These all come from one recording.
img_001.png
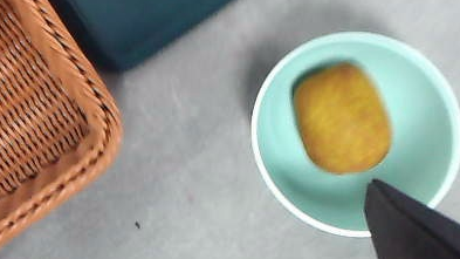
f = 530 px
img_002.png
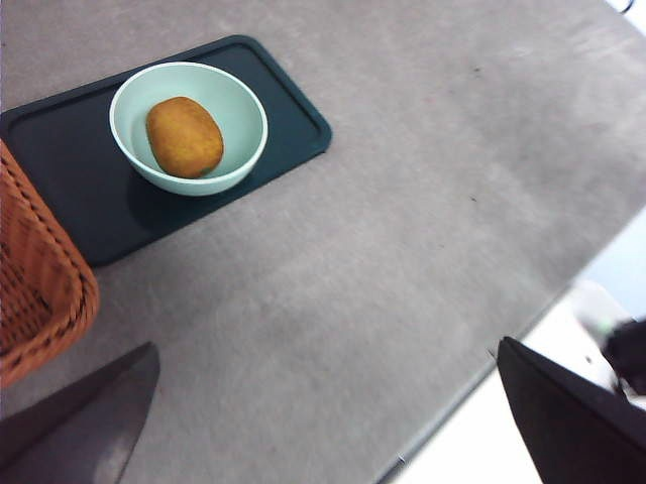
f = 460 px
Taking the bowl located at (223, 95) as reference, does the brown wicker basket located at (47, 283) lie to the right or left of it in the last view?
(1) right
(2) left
2
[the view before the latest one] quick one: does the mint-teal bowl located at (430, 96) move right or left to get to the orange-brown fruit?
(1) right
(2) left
2
